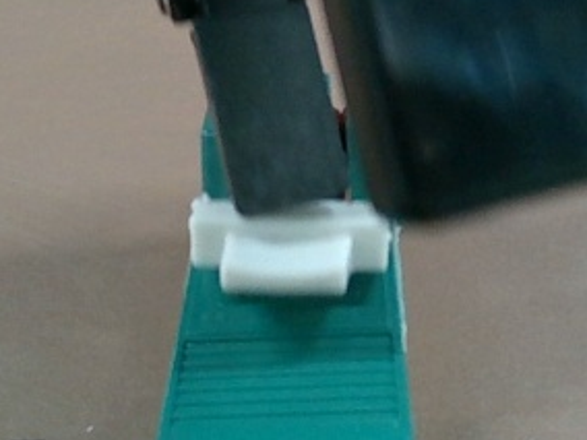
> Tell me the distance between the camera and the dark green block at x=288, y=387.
0.141 m
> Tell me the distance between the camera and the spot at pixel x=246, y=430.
0.135 m
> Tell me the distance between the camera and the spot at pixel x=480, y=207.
0.080 m
